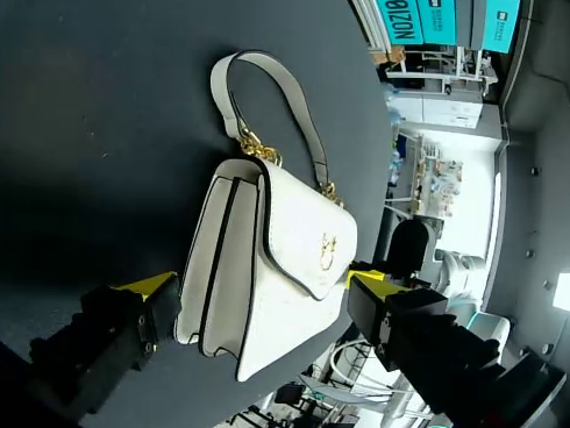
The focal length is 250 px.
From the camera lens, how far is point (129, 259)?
0.381ft

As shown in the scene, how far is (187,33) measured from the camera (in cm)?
11.3

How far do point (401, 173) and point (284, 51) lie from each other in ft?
16.54

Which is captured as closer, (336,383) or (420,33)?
(420,33)

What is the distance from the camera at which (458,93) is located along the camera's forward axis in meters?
3.09

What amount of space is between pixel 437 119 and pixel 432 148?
87.0cm

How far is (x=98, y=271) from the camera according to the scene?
10.0 centimetres

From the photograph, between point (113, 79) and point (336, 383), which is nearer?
point (113, 79)

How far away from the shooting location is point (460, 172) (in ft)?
14.30

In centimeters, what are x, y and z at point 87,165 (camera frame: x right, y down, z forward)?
(-9.3, -2.1, 8.7)

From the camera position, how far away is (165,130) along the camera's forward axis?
121 millimetres

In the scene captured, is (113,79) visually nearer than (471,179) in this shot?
Yes

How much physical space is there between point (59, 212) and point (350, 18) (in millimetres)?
507

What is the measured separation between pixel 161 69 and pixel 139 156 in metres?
0.05

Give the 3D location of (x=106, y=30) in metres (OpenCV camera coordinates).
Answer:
(-0.088, -0.090, 0.072)

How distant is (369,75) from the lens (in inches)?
18.06

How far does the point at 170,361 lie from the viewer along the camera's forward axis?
15.0 cm

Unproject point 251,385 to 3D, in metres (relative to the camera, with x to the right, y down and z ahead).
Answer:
(-0.037, 0.224, 0.261)

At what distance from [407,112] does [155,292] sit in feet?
16.07

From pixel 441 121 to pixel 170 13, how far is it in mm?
5164

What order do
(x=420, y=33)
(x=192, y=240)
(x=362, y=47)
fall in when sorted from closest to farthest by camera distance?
(x=192, y=240) < (x=362, y=47) < (x=420, y=33)

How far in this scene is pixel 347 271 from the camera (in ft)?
0.94

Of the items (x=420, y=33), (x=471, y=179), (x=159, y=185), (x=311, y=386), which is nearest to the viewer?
(x=159, y=185)
